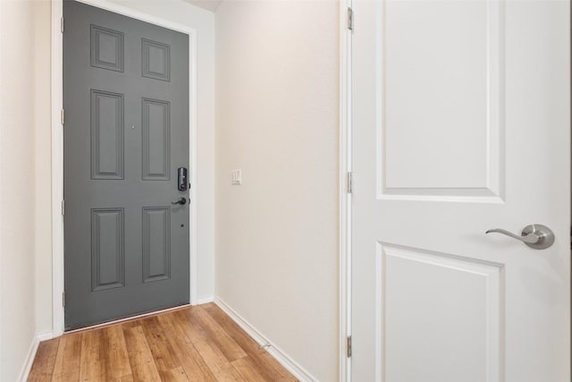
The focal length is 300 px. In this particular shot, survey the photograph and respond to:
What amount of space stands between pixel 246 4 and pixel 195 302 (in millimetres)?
2440

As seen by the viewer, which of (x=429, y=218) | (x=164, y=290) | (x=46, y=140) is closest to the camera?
(x=429, y=218)

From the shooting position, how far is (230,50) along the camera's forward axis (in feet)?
7.93

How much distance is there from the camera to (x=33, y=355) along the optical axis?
1.80 metres

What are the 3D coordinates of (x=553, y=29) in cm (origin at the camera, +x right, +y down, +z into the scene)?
(67, -40, 74)

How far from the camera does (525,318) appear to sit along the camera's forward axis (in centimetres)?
80

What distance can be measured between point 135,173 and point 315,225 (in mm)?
1598

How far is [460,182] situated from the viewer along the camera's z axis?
0.93 m

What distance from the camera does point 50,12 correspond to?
2.03 m

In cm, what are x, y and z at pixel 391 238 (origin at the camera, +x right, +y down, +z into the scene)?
(40, 18, 113)

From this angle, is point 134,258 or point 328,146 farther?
point 134,258

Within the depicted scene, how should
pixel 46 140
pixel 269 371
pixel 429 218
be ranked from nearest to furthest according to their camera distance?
pixel 429 218 → pixel 269 371 → pixel 46 140

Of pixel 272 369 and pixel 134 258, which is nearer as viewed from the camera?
pixel 272 369

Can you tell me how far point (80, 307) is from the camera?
214 centimetres

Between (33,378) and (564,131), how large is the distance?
2510 mm

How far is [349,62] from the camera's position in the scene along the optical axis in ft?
4.20

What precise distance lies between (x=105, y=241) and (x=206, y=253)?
2.66 feet

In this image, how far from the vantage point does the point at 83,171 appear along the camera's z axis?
7.06ft

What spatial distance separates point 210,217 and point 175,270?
0.53 meters

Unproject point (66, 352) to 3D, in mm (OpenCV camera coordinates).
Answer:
(-1377, 1010, 1861)

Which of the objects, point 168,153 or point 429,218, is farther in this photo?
point 168,153

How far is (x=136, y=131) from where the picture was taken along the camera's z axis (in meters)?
2.34

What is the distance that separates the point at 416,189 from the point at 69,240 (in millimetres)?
2294
